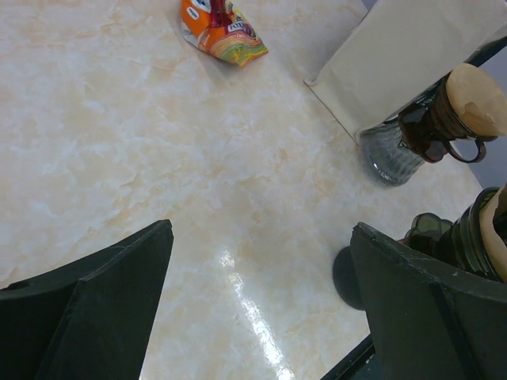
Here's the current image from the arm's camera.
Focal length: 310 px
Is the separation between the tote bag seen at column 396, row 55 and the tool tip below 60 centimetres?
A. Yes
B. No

A

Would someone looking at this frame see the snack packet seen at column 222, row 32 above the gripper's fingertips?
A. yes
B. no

A

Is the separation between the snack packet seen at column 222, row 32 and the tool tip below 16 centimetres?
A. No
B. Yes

A

